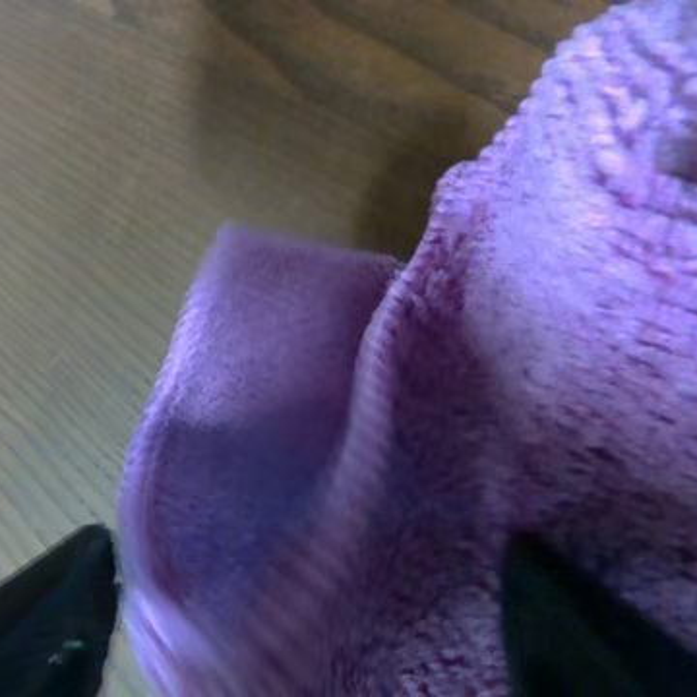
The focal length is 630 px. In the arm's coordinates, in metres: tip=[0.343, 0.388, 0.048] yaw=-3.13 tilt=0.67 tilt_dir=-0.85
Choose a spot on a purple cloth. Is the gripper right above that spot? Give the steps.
Purple cloth: at (363, 413)
Going straight down, the gripper lands at: (302, 576)
Gap right in the image ≈ 0.007 m
Gap up in the image ≈ 0.024 m
Image right, in the arm's axes = (cos(yaw), sin(yaw)) = (cos(-3.13), sin(-3.13)) = (-1.000, -0.012)
Image up, in the arm's axes = (-sin(yaw), cos(yaw)) = (0.012, -1.000)
Move = gap right × image right + gap up × image up = 0.007 × (-1.000, -0.012) + 0.024 × (0.012, -1.000) = (-0.007, -0.024) m
Target = tip + move = (0.343, 0.388) + (-0.007, -0.024) = (0.336, 0.364) m
Distance to move = √((-0.007)² + (-0.024)²) = 0.025 m
Lined up (within 0.02 m)? 0.025 ≥ 0.02, so no
